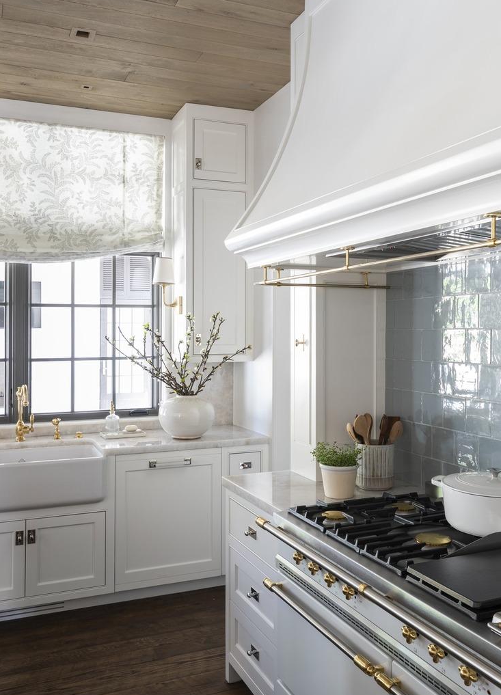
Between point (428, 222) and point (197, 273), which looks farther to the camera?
point (197, 273)

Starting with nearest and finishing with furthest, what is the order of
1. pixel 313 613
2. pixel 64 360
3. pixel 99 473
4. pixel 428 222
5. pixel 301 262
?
pixel 428 222 → pixel 313 613 → pixel 301 262 → pixel 99 473 → pixel 64 360

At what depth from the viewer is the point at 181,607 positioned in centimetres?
343

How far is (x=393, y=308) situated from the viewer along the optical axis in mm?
2540

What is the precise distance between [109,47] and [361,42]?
1549 millimetres

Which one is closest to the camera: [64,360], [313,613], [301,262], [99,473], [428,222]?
[428,222]

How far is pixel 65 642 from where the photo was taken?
120 inches

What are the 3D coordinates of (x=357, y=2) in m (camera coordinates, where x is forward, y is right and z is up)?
(1.97, 0.33, 1.07)

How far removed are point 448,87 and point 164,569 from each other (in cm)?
293

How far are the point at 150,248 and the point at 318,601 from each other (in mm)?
2759

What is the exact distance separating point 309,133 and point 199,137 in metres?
1.84

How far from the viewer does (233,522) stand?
2.59m

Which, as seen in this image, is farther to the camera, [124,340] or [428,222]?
[124,340]

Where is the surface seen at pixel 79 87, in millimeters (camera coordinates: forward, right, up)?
(3534, -951, 1445)

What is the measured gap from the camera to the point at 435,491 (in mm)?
2124

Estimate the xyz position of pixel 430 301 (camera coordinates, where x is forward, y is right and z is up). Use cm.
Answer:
(232, 66, 17)

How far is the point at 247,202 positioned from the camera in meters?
3.93

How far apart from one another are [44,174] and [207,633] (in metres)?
2.73

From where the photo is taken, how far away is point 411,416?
244cm

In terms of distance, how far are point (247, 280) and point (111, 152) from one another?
1175 mm

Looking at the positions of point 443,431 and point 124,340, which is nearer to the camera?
point 443,431

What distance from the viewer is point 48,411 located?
4.00 m

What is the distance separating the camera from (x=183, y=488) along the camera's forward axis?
3.58 metres
